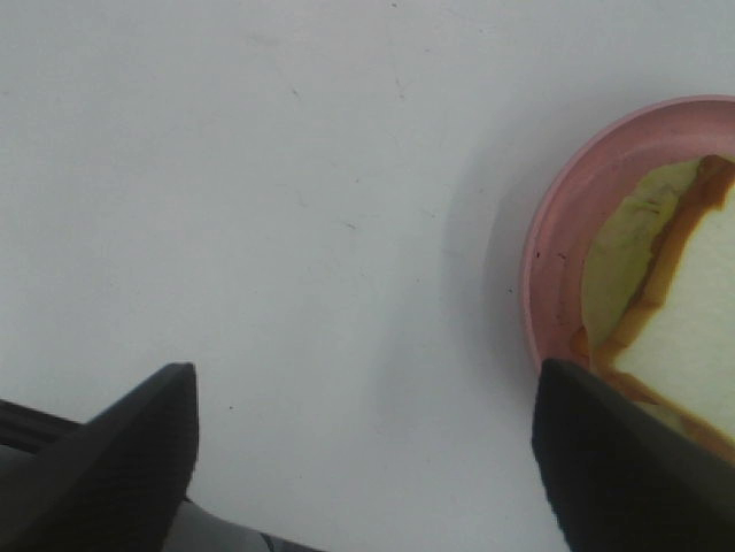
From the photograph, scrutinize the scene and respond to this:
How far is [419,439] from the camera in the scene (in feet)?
0.98

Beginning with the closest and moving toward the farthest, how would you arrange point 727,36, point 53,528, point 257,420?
point 53,528, point 257,420, point 727,36

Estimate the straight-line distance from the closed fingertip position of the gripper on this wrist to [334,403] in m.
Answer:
0.19

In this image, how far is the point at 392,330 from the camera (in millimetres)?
306

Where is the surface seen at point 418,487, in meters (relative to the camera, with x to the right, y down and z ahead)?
(0.026, 0.120, 0.296)

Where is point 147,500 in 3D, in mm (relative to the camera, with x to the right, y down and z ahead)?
(-36, 40, 94)

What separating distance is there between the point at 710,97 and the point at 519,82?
3.76 inches

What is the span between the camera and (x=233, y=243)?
30.8 cm

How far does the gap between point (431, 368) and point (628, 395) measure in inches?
3.72

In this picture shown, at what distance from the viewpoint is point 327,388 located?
0.986ft

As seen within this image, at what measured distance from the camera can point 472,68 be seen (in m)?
0.33

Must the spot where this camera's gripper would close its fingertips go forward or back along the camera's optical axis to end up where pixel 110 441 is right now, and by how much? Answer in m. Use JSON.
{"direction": "back", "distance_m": 0.036}

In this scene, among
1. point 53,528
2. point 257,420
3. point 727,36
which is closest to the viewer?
point 53,528

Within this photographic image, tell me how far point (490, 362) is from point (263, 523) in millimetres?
142

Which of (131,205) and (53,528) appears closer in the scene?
(53,528)

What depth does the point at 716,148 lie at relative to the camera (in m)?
0.31

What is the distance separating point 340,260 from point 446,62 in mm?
128

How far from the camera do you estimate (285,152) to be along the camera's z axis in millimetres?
316

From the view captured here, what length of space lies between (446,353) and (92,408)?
0.604 feet

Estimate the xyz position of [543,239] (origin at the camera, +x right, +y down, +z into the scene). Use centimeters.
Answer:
(9.5, -0.7, 30.9)

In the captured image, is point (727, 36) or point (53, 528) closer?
point (53, 528)

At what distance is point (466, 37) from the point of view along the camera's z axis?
32.9cm

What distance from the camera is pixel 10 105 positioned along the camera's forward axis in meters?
0.31

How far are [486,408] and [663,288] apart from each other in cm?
10.5

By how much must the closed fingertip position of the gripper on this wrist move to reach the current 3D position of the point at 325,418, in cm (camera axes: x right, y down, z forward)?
(-2.2, 5.4, 17.8)

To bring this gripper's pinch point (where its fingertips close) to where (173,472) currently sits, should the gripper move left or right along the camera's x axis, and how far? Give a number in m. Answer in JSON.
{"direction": "left", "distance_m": 0.035}
